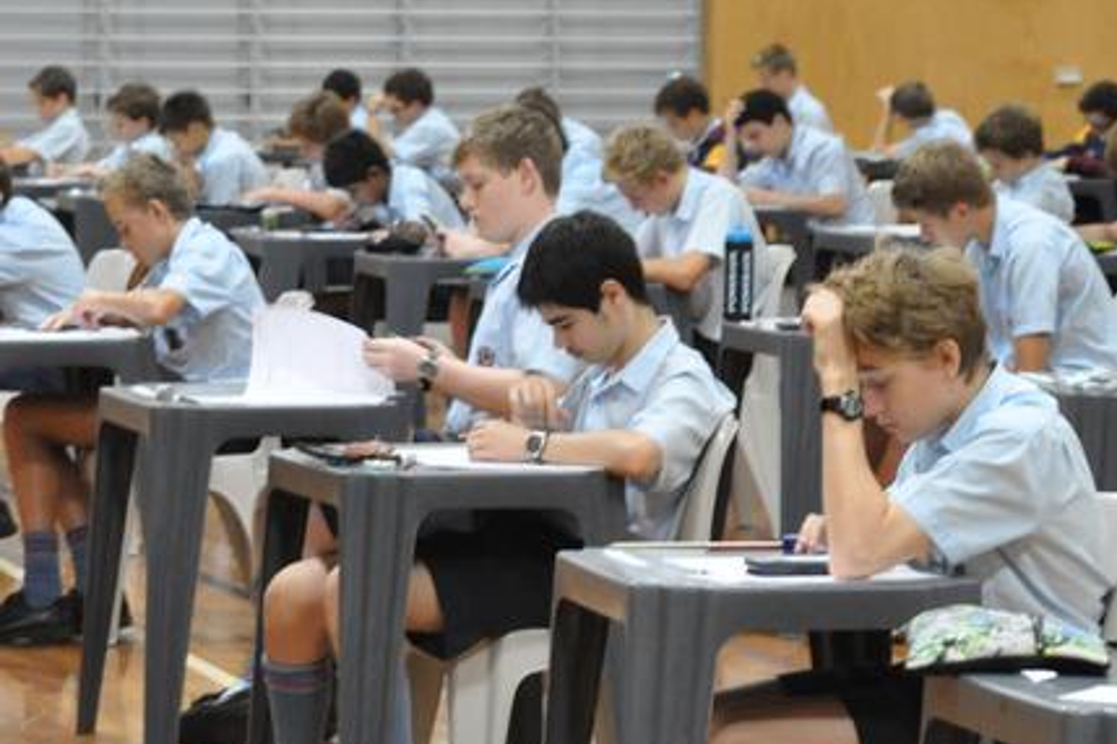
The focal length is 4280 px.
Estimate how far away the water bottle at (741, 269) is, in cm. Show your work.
Endpoints: (740, 228), (739, 321)
Real size ≈ 24.2 cm
Size in pixels = √((740 - 739)² + (321 - 228)²) = 93 px
Depth = focal length · real size / size in pixels = 4280 · 24.2 / 93 = 1113.7 cm
